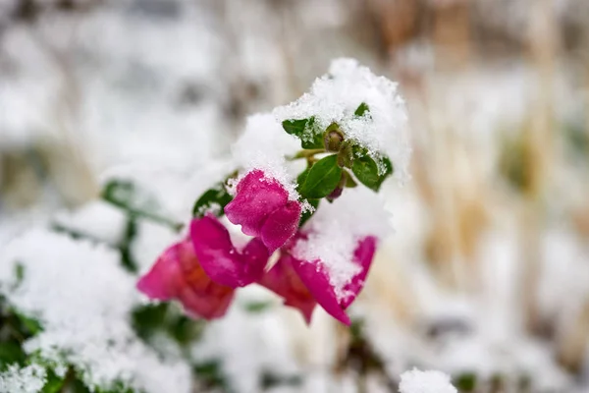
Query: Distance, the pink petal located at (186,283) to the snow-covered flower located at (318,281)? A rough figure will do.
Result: 0.04m
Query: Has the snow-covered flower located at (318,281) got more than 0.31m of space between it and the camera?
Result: nope
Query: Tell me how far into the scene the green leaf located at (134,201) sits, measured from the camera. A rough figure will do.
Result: 0.29m
